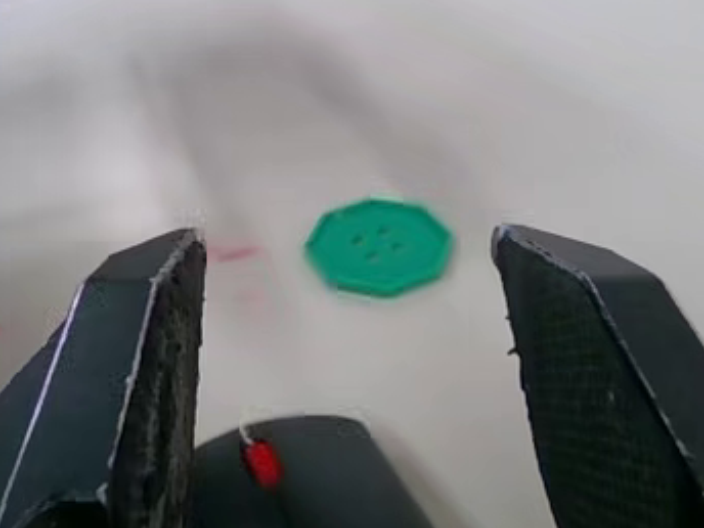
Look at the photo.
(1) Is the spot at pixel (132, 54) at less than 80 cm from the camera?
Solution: yes
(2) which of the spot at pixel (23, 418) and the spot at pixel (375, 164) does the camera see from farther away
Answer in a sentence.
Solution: Depth comparison of the spot at pixel (23, 418) and the spot at pixel (375, 164): the farther is the spot at pixel (375, 164).
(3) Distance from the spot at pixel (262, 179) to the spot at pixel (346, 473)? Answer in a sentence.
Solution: A string stretched from the spot at pixel (346, 473) to the spot at pixel (262, 179) would measure 15.1 cm.
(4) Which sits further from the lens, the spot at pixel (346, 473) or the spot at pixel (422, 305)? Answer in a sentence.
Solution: Between the spot at pixel (422, 305) and the spot at pixel (346, 473), the object deeper in the scene is the spot at pixel (422, 305).
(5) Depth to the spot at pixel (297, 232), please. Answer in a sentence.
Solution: The camera sees the spot at pixel (297, 232) at a depth of 27.4 cm.
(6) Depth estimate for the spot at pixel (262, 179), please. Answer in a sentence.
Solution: Looking through the camera, the spot at pixel (262, 179) is about 30.1 cm away.
